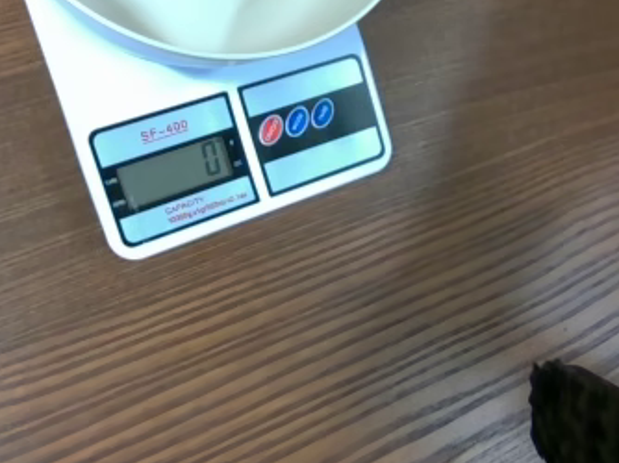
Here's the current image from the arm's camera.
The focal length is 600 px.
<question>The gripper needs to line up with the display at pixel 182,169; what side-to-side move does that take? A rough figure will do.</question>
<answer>4cm to the left</answer>
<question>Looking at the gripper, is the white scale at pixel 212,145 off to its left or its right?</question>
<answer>left</answer>
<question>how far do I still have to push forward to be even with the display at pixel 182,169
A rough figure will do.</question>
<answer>~18cm</answer>
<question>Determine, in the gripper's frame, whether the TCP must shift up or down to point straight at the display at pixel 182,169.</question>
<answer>down</answer>
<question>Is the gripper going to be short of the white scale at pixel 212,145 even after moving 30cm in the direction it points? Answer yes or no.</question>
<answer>no</answer>
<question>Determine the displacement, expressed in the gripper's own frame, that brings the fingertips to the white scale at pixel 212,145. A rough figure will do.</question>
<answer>3cm to the left, 4cm down and 19cm forward</answer>
